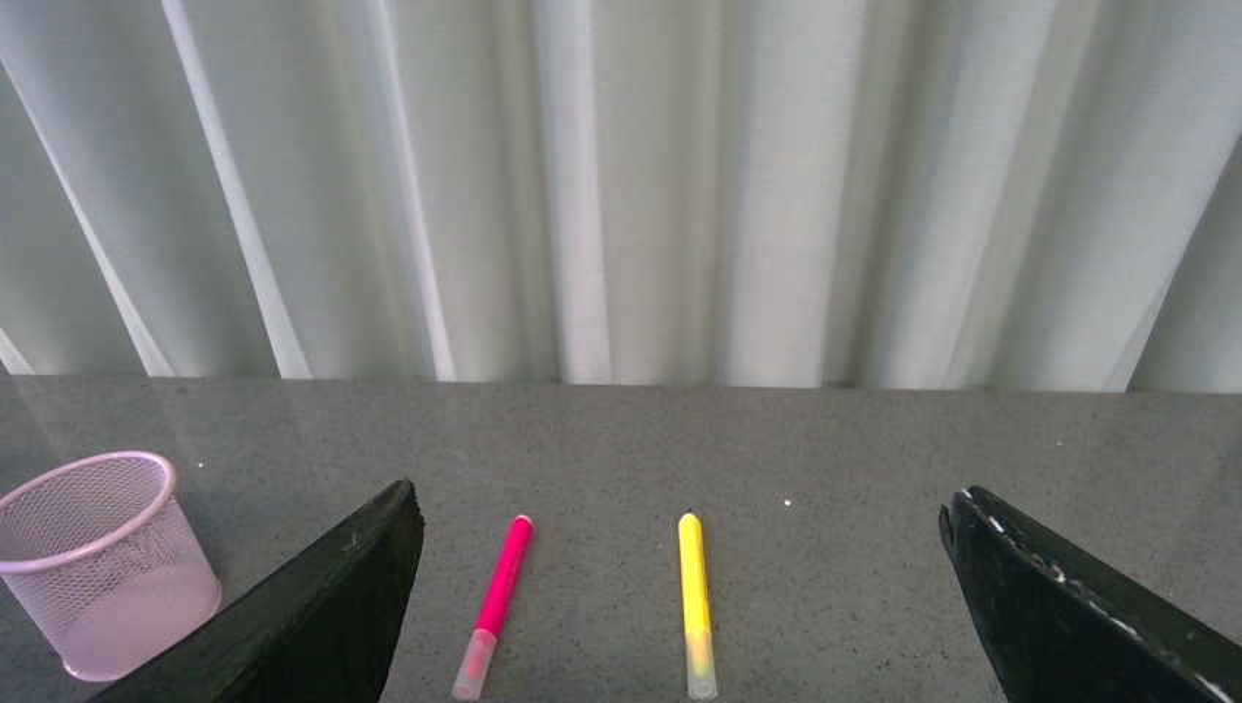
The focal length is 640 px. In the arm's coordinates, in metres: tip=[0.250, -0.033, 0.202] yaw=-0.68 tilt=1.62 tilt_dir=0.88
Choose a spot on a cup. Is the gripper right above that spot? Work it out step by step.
Cup: pixel (103, 566)
Going straight down, the gripper lands: below the image
Offset right in the image: about -0.294 m
Offset up in the image: about 0.173 m
Image right, in the arm's axes = (cos(yaw), sin(yaw)) = (cos(-0.68), sin(-0.68)) = (0.778, -0.629)
Image up, in the arm's axes = (-sin(yaw), cos(yaw)) = (0.629, 0.778)
Move = offset right * image right + offset up * image up = -0.294 * (0.778, -0.629) + 0.173 * (0.629, 0.778) = (-0.120, 0.320) m
New position = tip + move = (0.250, -0.033) + (-0.120, 0.320) = (0.130, 0.287) m
Distance to move = sqrt((-0.120)^2 + 0.320^2) = 0.342 m
Lined up (within 0.02 m)? 0.342 >= 0.02, so no
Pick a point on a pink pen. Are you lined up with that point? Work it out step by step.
Pink pen: pixel (495, 599)
Going straight down, the gripper lands: below the image
Offset right in the image: about -0.102 m
Offset up in the image: about 0.209 m
Image right, in the arm's axes = (cos(yaw), sin(yaw)) = (cos(-0.68), sin(-0.68)) = (0.778, -0.629)
Image up, in the arm's axes = (-sin(yaw), cos(yaw)) = (0.629, 0.778)
Move = offset right * image right + offset up * image up = -0.102 * (0.778, -0.629) + 0.209 * (0.629, 0.778) = (0.052, 0.227) m
New position = tip + move = (0.250, -0.033) + (0.052, 0.227) = (0.302, 0.194) m
Distance to move = sqrt(0.052^2 + 0.227^2) = 0.233 m
Lined up (within 0.02 m)? 0.233 >= 0.02, so no
